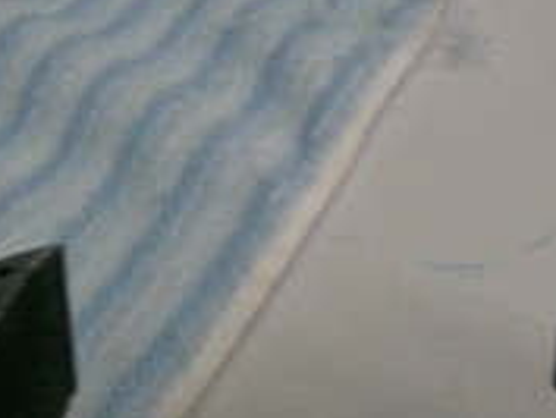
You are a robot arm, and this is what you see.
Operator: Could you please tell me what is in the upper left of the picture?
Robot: It is a piece of material, like a mat or cloth, with a wavy striped pattern.
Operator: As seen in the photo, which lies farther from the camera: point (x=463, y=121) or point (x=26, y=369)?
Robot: Point (x=463, y=121)
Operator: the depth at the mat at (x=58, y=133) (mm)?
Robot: 183mm
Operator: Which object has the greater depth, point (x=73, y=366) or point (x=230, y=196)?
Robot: Point (x=230, y=196)
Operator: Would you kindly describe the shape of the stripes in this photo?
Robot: The stripes are wavy.
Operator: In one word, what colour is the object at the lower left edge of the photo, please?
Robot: Black
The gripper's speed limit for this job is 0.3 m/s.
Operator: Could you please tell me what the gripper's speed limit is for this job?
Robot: 0.3 m/s
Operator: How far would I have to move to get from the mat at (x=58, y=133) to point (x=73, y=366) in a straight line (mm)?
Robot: 98mm
